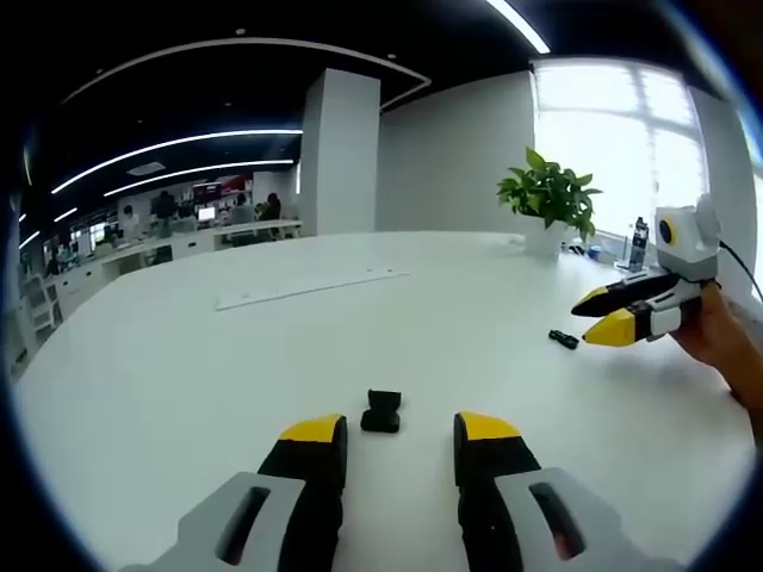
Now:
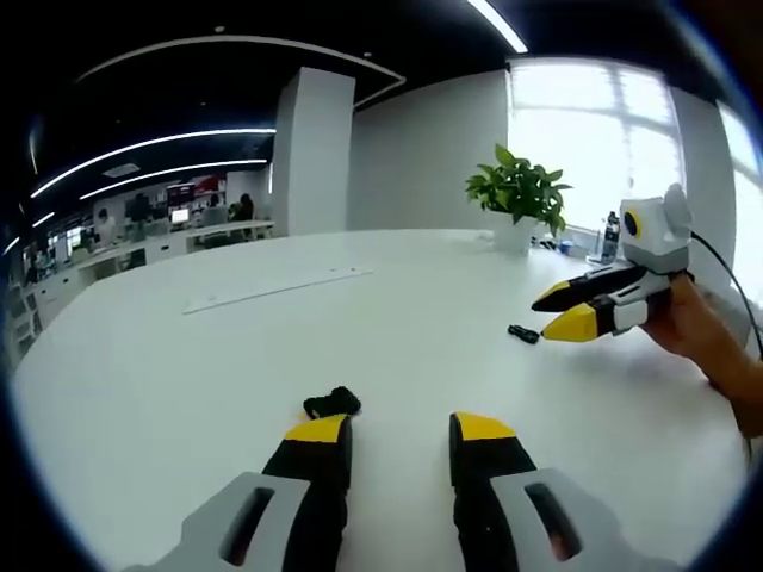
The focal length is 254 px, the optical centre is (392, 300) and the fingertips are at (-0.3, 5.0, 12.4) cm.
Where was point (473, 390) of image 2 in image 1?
[505, 393]
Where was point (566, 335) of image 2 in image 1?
[607, 340]
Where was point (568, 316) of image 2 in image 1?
[608, 321]
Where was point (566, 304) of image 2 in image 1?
[606, 309]
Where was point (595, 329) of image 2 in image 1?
[633, 334]
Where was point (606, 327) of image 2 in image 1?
[642, 332]
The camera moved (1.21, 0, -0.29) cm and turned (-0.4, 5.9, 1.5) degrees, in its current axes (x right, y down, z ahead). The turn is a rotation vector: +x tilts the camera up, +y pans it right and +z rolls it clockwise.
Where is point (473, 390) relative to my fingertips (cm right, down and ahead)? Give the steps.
Match in image 1: (505, 393)
Lens distortion: too large to triangulate
Estimated depth ~ 15.3 cm
Right of the camera ~ 5.3 cm
Down from the camera ~ 5.9 cm
Offset = (right, down, depth) - fingertips = (5.3, 5.9, 15.3) - (-0.3, 5.0, 12.4) = (5.6, 0.9, 2.9) cm
Would the fingertips close on that exact spot? no
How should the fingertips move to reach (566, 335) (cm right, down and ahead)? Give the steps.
Match in image 1: (607, 340)
Lens distortion: too large to triangulate
Estimated depth ~ 16.8 cm
Right of the camera ~ 14.0 cm
Down from the camera ~ 2.8 cm
Offset = (right, down, depth) - fingertips = (14.0, 2.8, 16.8) - (-0.3, 5.0, 12.4) = (14.3, -2.2, 4.4) cm
Would the fingertips close on that exact spot? no
